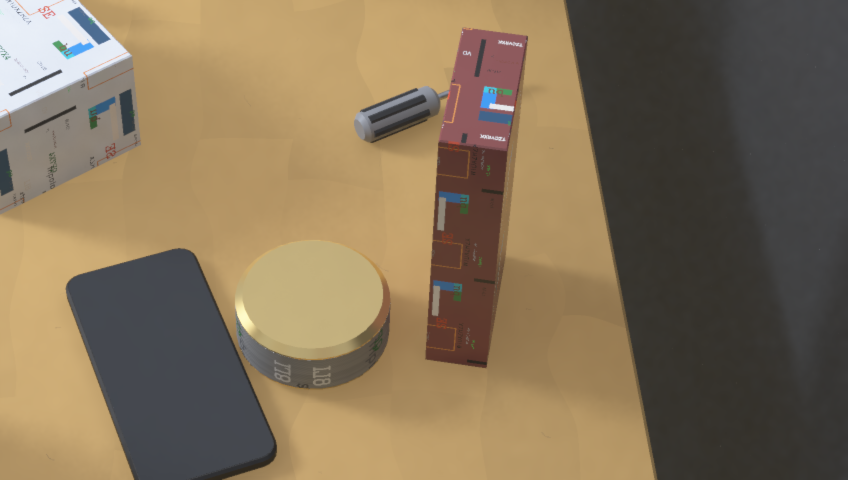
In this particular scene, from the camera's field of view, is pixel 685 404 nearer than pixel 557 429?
No

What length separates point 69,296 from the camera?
111.9 centimetres

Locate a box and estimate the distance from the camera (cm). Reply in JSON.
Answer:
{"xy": [474, 195], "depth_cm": 100.2}

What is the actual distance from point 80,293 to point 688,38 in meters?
0.534

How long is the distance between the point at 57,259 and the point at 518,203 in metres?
0.272

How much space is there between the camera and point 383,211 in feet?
3.872

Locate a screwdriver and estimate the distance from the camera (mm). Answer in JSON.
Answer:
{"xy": [398, 113], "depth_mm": 1210}

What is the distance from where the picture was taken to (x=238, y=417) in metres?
1.067

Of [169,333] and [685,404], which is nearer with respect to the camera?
[169,333]

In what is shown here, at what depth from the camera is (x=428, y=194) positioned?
1.191m

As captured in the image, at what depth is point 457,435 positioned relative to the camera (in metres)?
1.074

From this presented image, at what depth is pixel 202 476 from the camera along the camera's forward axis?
1041 mm

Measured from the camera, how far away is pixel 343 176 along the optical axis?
3.930 ft

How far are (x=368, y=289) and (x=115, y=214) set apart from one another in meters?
0.174

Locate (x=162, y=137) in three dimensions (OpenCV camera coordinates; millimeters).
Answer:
(-159, -62, 1214)

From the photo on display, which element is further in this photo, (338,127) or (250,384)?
(338,127)

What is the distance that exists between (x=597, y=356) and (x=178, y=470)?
0.795ft

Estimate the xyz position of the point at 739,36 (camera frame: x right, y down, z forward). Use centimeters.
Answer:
(20.4, -13.2, 129.5)

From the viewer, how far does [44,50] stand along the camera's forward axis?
3.780ft
